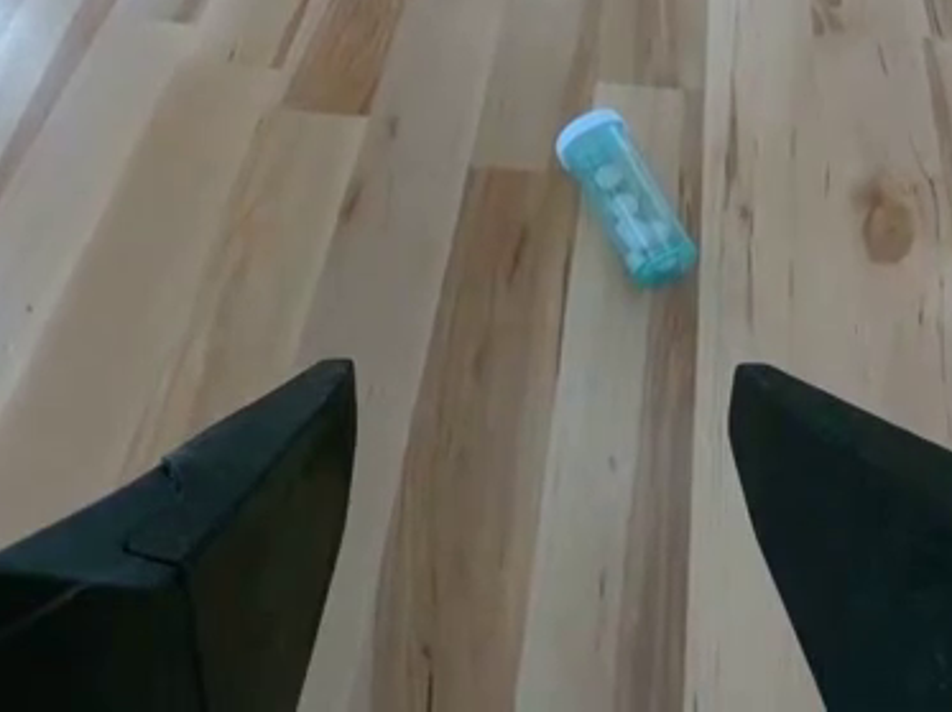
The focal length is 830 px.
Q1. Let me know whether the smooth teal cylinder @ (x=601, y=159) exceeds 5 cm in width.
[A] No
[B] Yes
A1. A

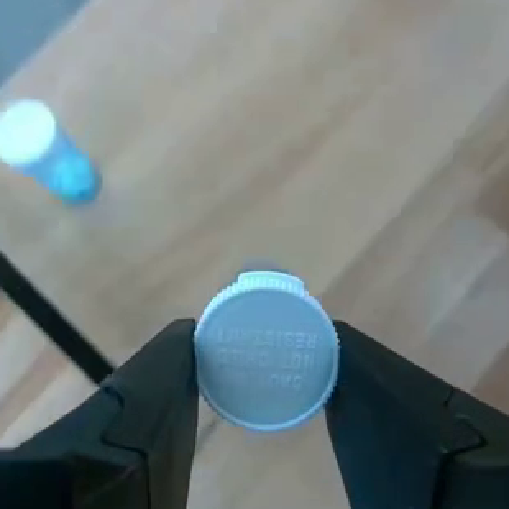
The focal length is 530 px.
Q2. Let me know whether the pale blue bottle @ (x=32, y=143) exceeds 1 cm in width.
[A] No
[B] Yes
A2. B

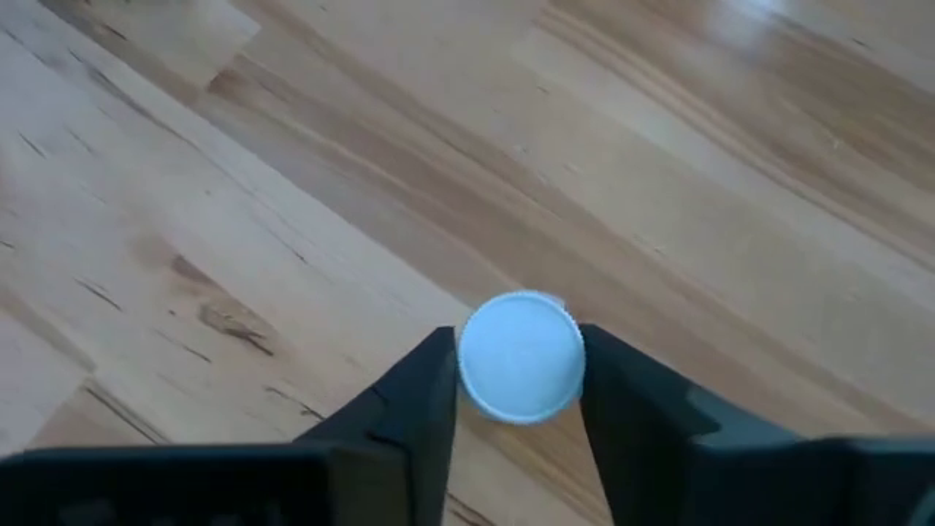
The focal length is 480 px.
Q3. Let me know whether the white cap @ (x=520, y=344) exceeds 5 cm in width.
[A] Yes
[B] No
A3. B

